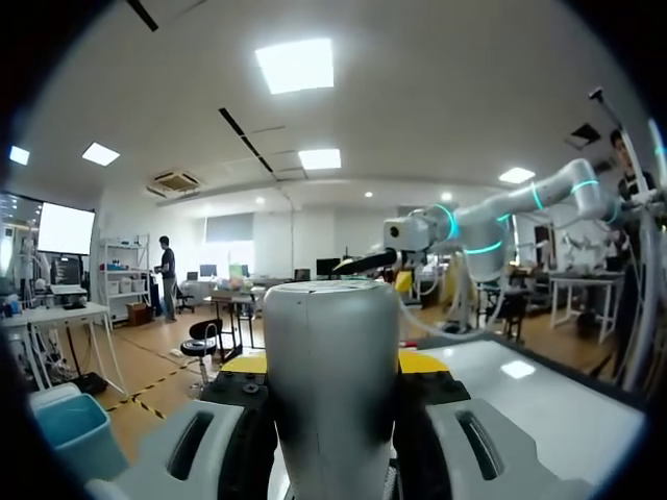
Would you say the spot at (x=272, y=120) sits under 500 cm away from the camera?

yes

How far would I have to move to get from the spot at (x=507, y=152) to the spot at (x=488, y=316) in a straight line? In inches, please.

97.5 in

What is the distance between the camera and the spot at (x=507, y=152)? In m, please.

2.378 m

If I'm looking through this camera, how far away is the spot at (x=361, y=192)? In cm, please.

429.6 cm

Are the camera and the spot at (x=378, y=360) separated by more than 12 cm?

no

